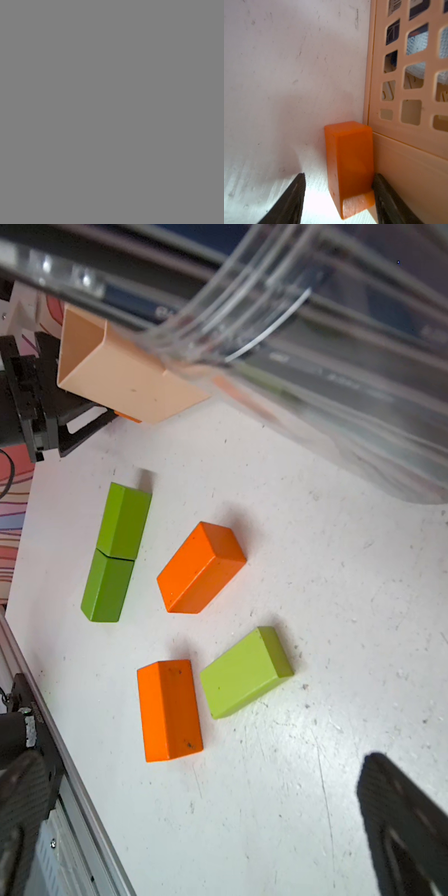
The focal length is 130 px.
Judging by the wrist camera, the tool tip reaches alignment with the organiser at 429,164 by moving up.
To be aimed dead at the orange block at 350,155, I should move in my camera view up.
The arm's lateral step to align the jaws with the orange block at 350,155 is 9 mm right.
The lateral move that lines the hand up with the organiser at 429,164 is 47 mm right.
